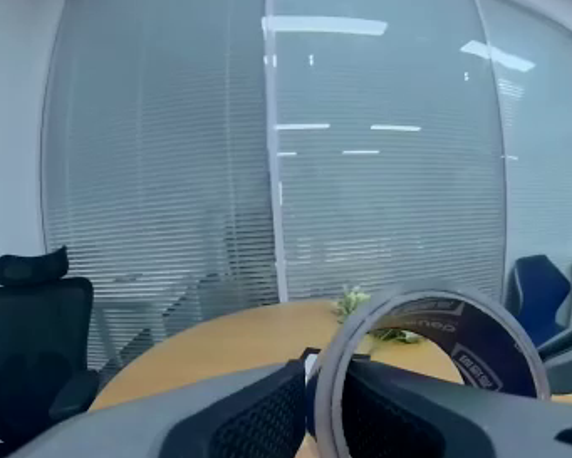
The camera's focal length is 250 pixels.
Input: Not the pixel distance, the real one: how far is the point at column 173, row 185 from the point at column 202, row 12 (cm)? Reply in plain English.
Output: A straight line from the point at column 173, row 185 to the point at column 202, row 12 would be 74.6 cm long.
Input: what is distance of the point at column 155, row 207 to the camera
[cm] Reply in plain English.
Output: The range from the camera to the point at column 155, row 207 is 92.5 cm.
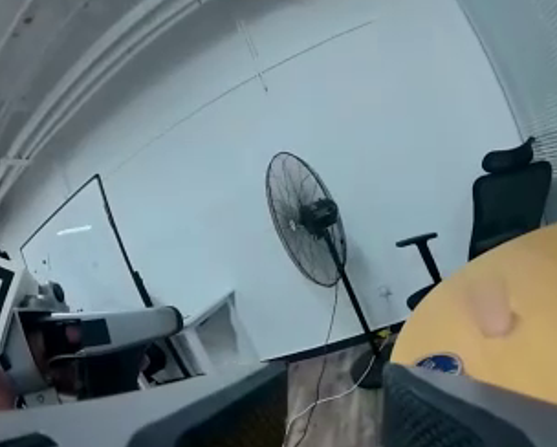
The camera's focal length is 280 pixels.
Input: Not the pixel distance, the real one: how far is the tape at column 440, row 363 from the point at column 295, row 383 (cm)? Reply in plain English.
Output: A straight line from the tape at column 440, row 363 to the point at column 295, row 383 would be 166.2 cm long.
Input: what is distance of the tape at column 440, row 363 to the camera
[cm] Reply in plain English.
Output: The range from the camera to the tape at column 440, row 363 is 35.4 cm.
